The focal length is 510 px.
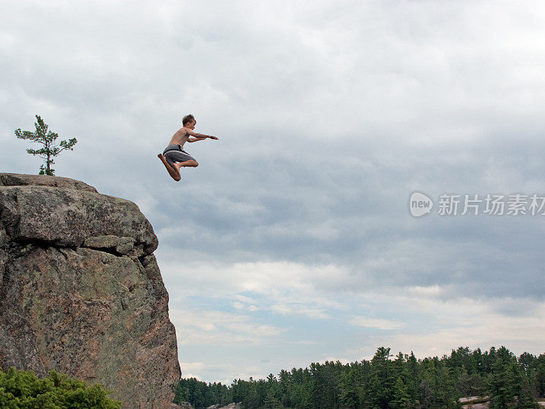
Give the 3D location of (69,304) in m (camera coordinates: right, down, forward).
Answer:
(-7.92, 3.91, 19.81)

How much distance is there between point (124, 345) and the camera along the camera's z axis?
68.5ft

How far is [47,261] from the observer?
64.9 ft

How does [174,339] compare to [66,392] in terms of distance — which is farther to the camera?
[174,339]

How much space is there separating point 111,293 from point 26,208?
4.77 metres

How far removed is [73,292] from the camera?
20.0m

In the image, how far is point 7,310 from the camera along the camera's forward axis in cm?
1859

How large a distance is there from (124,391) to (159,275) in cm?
518

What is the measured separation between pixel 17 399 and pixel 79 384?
252 cm

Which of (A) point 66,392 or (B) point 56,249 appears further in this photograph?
(B) point 56,249

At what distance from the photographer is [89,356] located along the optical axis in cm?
1990

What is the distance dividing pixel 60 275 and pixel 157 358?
217 inches

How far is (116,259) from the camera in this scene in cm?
2165

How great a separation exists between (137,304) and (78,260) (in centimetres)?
316

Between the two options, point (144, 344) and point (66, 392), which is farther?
point (144, 344)

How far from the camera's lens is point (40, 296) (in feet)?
63.3

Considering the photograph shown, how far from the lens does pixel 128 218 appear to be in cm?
2285

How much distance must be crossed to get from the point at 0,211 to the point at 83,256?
3528mm

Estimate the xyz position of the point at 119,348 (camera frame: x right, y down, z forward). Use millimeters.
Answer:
(-6251, 5888, 20695)

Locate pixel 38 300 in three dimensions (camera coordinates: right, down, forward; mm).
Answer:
(-8868, 3643, 19214)

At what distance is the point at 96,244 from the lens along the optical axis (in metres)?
21.4
